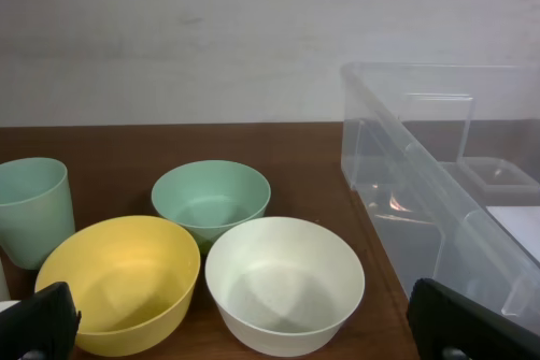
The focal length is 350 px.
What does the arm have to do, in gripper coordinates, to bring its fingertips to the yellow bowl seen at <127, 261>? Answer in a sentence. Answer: The fingertips will meet the yellow bowl seen at <127, 261> after a gripper-frame move of 10.9 centimeters to the left, 14.1 centimeters down and 18.3 centimeters forward.
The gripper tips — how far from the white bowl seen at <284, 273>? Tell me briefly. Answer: 23.2 centimeters from the fingertips.
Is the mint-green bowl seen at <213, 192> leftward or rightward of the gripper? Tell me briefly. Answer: Looks like left.
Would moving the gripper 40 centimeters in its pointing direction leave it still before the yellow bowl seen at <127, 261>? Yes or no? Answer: no
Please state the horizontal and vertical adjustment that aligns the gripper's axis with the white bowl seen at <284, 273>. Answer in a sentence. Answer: The in-plane displacement from the gripper axis to the white bowl seen at <284, 273> amounts to 3.5 centimeters to the right and 14.7 centimeters down.
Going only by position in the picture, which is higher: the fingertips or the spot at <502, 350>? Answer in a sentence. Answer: In the picture, the fingertips appear higher than the spot at <502, 350>.
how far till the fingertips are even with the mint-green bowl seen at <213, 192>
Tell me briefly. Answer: About 29.4 centimeters.
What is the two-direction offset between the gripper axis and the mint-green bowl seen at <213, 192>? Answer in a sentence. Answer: Move the gripper 3.9 centimeters to the left and 12.9 centimeters down.
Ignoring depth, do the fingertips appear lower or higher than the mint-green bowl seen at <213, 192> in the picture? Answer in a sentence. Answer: The fingertips are lower in the picture.
